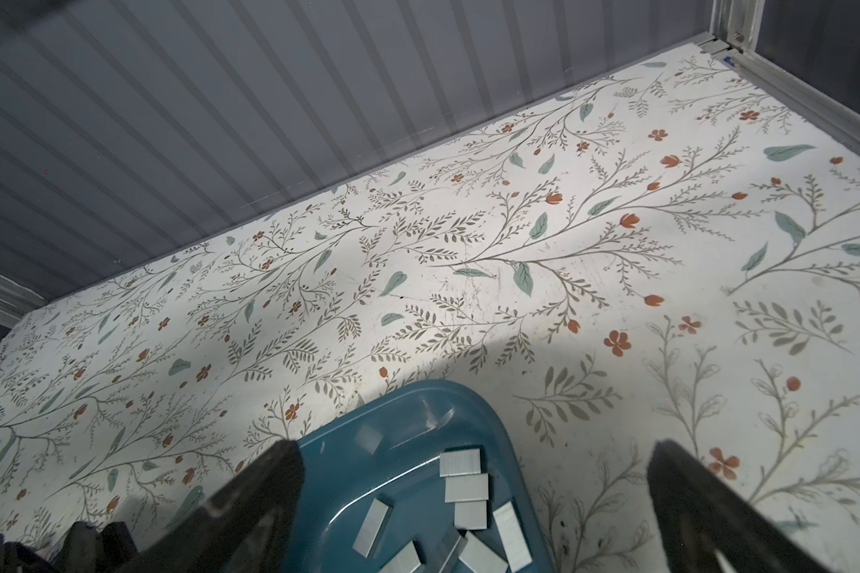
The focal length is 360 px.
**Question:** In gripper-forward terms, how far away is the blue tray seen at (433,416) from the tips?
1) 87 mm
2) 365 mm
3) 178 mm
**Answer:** 1

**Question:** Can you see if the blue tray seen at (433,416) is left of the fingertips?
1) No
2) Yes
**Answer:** 2

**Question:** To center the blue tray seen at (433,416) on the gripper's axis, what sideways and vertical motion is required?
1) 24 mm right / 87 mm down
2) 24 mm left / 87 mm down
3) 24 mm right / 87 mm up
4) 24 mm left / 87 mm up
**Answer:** 2

